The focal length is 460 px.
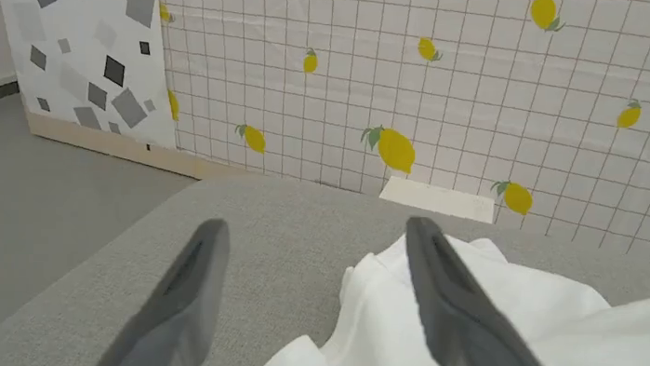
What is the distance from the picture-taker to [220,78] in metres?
1.046

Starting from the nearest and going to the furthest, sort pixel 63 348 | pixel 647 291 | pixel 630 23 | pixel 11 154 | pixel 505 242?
pixel 63 348 < pixel 647 291 < pixel 505 242 < pixel 630 23 < pixel 11 154

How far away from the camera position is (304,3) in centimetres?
90.5

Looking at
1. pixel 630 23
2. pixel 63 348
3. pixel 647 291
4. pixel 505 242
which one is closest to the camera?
pixel 63 348

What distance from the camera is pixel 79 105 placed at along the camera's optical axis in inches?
48.86

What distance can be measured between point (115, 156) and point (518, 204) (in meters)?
1.086

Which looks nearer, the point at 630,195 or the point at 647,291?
the point at 647,291

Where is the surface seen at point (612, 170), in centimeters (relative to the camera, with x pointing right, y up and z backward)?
(51.8, 2.2, -84.2)

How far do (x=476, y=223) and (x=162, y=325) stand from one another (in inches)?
16.39

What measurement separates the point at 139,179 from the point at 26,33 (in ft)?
1.639

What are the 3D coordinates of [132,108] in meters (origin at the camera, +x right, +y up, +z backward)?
(-0.507, 0.198, -1.177)

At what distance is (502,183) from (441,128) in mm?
166

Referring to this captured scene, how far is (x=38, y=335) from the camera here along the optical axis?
291mm

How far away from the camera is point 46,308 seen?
0.315 meters

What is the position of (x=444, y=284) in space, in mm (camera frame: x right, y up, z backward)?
(23, -20, -90)

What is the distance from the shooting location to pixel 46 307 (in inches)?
12.39

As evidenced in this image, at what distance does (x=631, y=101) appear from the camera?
2.581 ft

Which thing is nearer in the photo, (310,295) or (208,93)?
(310,295)

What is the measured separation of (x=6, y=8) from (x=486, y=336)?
1.485 m

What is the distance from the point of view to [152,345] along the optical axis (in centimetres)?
7.3

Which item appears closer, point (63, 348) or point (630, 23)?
point (63, 348)

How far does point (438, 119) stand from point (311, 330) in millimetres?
696

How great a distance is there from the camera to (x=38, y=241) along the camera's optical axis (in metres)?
0.958
